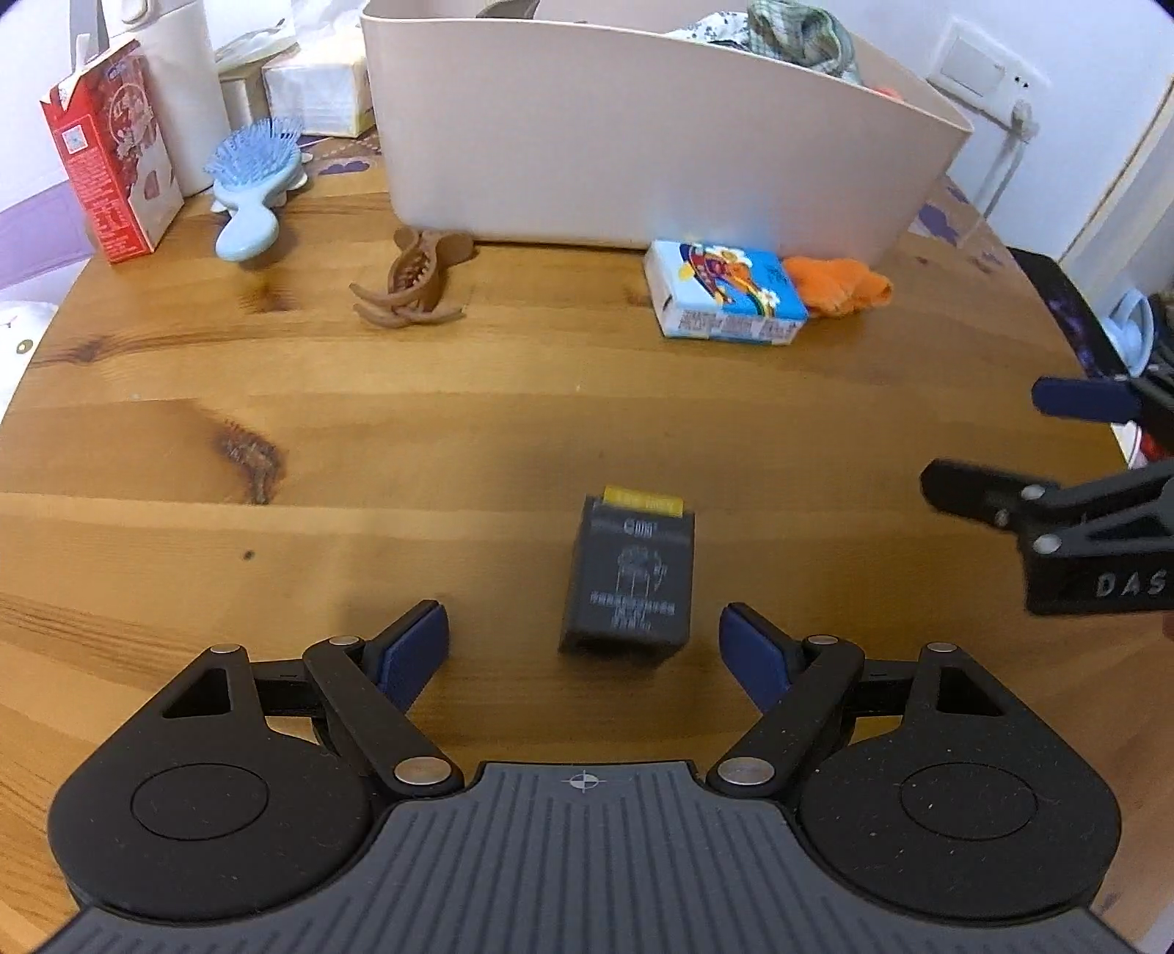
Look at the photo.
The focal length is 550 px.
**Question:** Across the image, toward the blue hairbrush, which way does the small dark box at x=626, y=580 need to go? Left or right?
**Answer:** left

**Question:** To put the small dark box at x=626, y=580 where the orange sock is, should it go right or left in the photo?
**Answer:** right

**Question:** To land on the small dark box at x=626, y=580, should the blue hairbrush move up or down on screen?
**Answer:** down

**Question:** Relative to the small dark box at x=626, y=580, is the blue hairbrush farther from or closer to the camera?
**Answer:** farther

